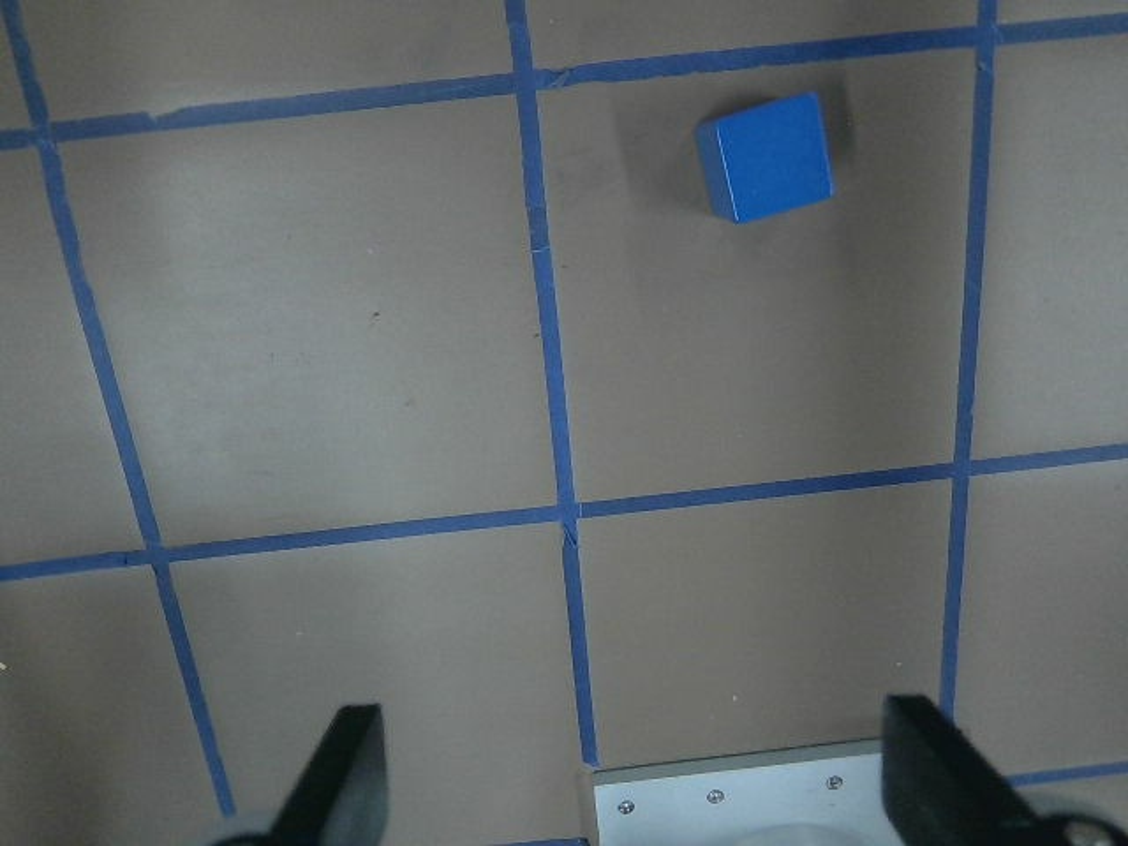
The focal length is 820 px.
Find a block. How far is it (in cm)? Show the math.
Position in the image: (765, 159)
Opposite edges: (706, 174), (826, 146)
Span in the image = sqrt((826 - 706)^2 + (174 - 146)^2) = 123 px
Physical span ≈ 5.9 cm
Depth = focal length * physical span / span in the image = 820 * 5.9 / 123 = 39.3 cm
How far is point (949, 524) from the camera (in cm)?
50.4
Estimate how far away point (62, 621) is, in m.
0.498
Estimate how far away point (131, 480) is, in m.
0.472
